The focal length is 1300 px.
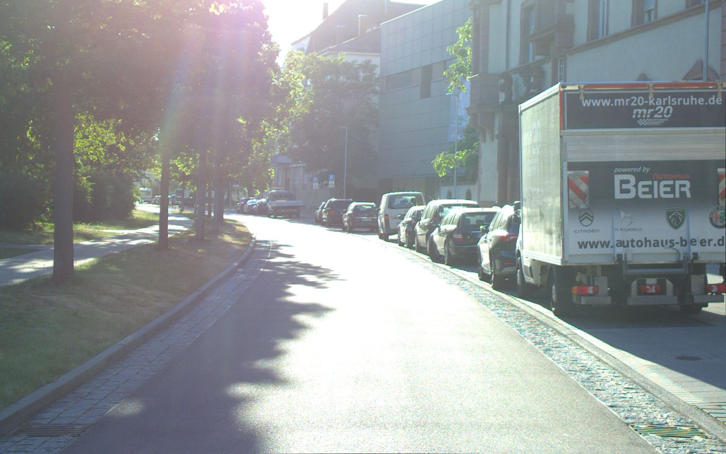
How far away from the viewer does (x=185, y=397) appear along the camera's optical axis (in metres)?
10.5

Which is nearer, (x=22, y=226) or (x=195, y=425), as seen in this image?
(x=195, y=425)

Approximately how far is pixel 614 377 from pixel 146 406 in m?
4.45

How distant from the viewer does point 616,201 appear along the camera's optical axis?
16270 mm

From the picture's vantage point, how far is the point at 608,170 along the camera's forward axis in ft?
53.4

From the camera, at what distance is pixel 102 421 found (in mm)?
9445

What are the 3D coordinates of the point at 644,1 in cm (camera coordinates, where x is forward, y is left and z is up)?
(3924, -860, 665)

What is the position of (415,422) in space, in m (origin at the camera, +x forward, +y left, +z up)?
(9.23, -0.39, -1.41)

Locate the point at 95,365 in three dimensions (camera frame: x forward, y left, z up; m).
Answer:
(11.83, 2.42, -1.30)

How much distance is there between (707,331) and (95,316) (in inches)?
288

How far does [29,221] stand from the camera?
120 feet

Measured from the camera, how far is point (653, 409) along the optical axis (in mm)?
10209

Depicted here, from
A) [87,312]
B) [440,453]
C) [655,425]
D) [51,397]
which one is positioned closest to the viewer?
[440,453]

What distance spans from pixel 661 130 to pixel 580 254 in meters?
1.85

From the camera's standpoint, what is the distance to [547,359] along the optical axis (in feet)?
43.2

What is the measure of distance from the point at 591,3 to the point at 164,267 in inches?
937

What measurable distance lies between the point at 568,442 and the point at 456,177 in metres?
66.8

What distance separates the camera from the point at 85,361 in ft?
38.9

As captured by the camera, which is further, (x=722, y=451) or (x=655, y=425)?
(x=655, y=425)

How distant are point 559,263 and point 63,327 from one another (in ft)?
28.5

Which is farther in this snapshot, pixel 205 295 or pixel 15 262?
pixel 15 262

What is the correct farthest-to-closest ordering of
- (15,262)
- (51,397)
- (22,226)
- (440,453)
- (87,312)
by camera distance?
(22,226)
(15,262)
(87,312)
(51,397)
(440,453)

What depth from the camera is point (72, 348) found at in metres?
12.6
